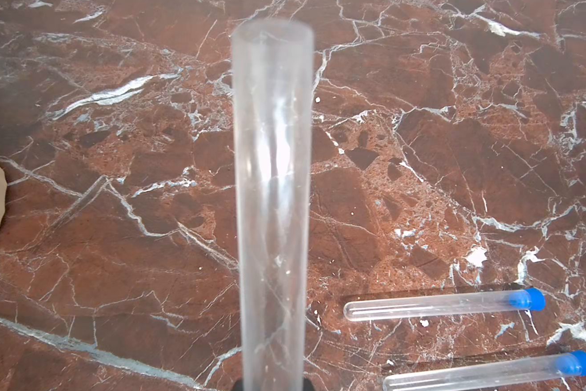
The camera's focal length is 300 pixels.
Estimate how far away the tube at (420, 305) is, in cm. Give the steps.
Actual size ≈ 16.1 cm
Edges: (343, 310), (544, 298)
Size in the image = √((544 − 343)² + (310 − 298)²) = 201 px
Distance from the camera = focal length × actual size ÷ size in the image = 300 × 16.1 ÷ 201 = 24.0 cm
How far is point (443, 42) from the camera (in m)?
0.36
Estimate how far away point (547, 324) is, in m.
0.25
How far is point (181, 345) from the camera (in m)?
0.22
